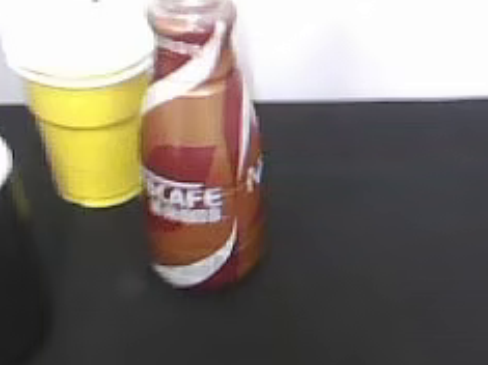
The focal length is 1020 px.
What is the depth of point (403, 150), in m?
0.514
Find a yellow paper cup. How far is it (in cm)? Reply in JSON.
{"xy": [94, 135], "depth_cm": 46.6}
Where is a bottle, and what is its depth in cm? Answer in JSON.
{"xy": [200, 125], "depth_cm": 38.5}
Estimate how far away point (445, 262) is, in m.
0.444
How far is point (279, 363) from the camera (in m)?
0.400
